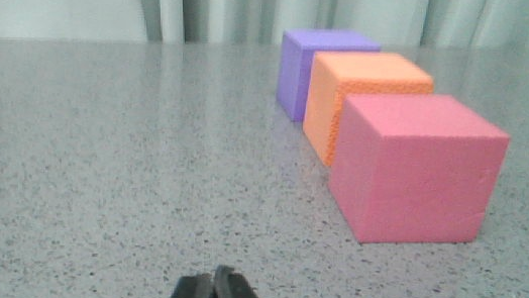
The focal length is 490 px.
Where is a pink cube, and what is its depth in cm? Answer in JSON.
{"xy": [415, 171], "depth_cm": 22.9}
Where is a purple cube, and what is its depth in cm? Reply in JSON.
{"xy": [301, 42], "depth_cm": 37.3}
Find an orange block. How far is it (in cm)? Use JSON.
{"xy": [338, 73], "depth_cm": 30.0}
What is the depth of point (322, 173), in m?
0.32
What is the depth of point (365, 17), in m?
0.64
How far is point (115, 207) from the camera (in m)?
0.27
